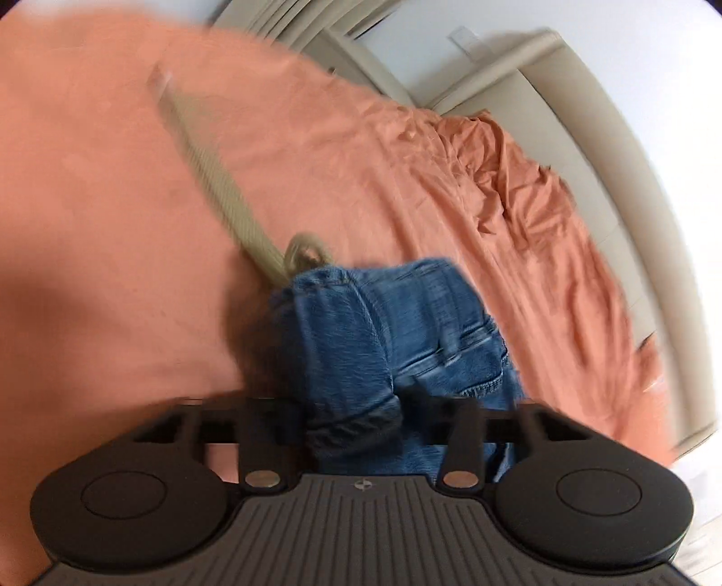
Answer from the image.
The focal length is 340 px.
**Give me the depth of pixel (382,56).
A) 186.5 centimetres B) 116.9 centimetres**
B

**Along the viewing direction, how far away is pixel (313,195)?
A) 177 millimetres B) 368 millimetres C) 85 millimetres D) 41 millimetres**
A

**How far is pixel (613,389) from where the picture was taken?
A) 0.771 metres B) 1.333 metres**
A

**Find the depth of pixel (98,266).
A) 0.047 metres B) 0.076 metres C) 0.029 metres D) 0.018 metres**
B

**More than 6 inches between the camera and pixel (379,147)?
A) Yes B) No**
A

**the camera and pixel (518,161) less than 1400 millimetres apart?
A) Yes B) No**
A

